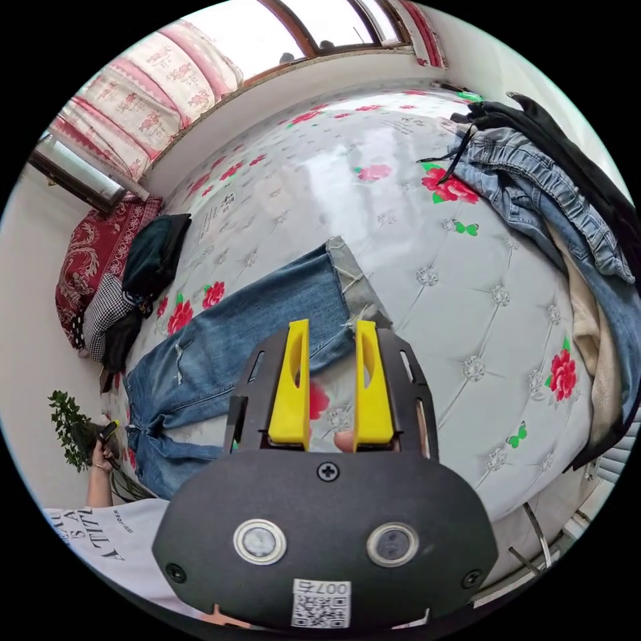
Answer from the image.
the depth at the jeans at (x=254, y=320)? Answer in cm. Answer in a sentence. The camera sees the jeans at (x=254, y=320) at a depth of 45.7 cm.
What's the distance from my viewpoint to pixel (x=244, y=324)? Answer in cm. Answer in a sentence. The z-distance from the camera to pixel (x=244, y=324) is 46.5 cm.
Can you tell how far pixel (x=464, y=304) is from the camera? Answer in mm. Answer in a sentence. From the lens, pixel (x=464, y=304) is about 300 mm away.
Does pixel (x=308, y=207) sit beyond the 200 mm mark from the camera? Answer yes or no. Yes.
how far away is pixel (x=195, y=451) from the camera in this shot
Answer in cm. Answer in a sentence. Looking through the camera, pixel (x=195, y=451) is about 40.7 cm away.
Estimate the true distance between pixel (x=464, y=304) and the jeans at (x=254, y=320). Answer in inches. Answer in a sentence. From pixel (x=464, y=304) to the jeans at (x=254, y=320) it is 18.7 in.
